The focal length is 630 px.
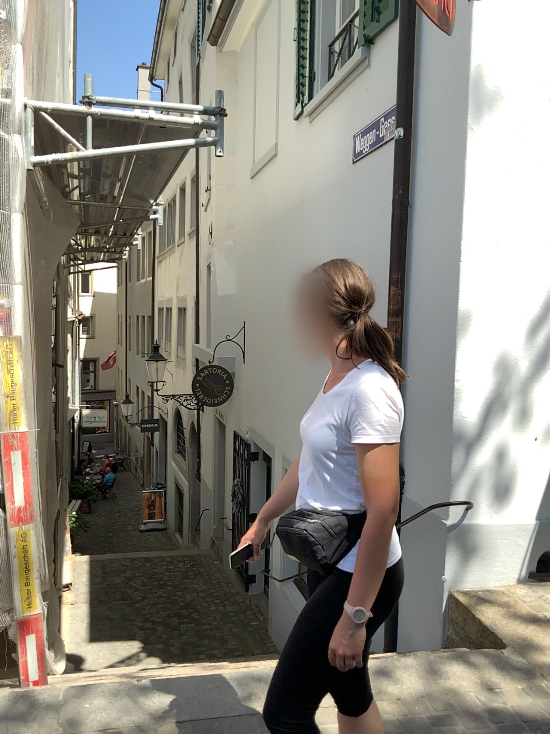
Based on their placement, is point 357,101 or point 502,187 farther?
point 357,101

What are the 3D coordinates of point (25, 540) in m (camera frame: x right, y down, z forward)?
(-1.33, 0.93, 3.39)

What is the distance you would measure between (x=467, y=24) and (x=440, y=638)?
328cm

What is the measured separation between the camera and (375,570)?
147 cm

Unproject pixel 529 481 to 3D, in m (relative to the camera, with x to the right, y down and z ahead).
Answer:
(1.40, 0.63, 3.47)

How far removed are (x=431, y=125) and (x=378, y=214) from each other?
81cm

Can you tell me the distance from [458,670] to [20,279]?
2.82m

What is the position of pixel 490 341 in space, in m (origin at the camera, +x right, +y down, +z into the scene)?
(1.16, -0.13, 3.38)

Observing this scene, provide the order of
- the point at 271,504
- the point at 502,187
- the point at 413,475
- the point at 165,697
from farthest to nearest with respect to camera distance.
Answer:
1. the point at 413,475
2. the point at 502,187
3. the point at 165,697
4. the point at 271,504

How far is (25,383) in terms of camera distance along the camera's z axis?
3.36m

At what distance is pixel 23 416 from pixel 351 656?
2.44 metres

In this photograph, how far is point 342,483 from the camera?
4.99ft

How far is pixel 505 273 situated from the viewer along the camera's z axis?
3359mm

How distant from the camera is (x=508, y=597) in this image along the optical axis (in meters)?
3.35

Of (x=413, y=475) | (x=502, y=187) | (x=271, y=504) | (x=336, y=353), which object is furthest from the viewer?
(x=413, y=475)

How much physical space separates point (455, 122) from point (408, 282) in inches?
36.6

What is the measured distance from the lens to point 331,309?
1.56 metres

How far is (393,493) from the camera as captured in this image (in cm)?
143

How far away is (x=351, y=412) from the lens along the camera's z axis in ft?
4.85

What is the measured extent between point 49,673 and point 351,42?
14.7ft

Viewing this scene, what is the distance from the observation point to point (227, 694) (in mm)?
2433

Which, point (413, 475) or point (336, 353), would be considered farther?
point (413, 475)

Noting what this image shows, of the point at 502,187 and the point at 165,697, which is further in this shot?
the point at 502,187
